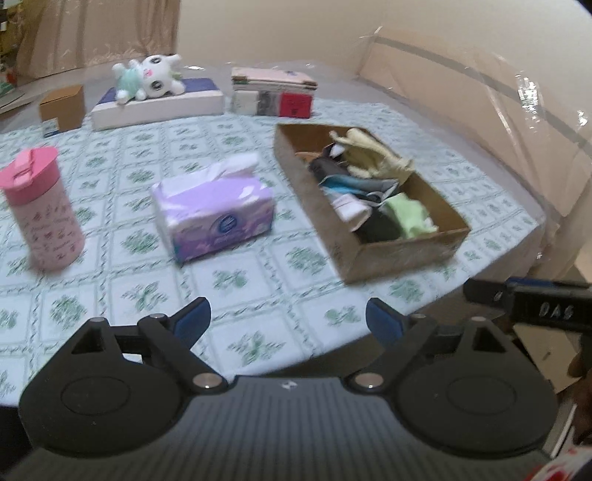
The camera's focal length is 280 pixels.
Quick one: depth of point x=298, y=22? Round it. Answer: about 50 inches
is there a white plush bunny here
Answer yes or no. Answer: yes
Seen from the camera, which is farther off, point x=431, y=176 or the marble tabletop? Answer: marble tabletop not visible
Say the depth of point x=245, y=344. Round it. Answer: about 10 inches
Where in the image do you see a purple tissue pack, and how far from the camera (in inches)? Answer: x=215, y=215, 11 inches
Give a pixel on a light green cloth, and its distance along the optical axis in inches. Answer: x=407, y=215, 15 inches
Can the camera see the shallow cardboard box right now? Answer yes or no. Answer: yes
